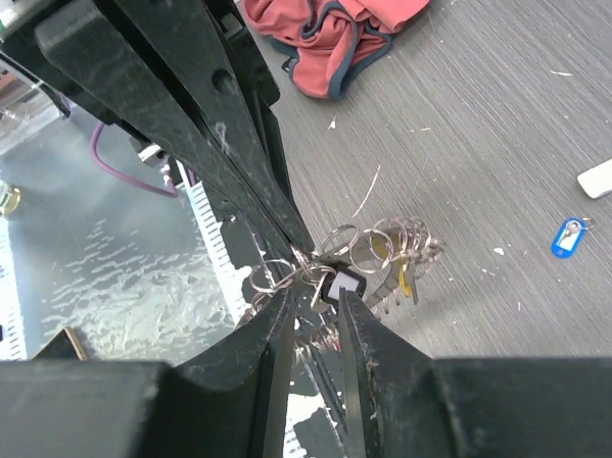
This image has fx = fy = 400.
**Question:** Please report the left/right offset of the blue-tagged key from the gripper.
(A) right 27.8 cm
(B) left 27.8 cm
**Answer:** A

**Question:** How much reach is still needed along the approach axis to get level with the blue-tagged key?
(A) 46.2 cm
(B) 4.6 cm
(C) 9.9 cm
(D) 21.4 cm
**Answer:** D

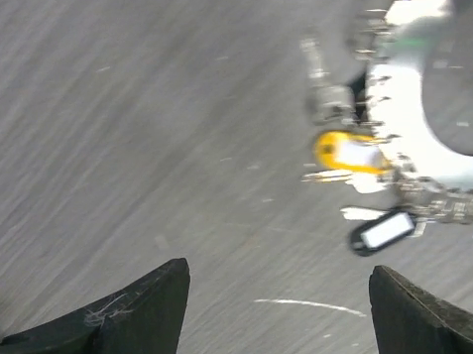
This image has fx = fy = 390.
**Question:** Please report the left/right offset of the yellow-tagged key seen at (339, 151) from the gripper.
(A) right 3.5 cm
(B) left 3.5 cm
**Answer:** A

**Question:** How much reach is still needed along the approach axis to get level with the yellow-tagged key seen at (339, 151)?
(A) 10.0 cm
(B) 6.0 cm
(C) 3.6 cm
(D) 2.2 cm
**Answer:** A

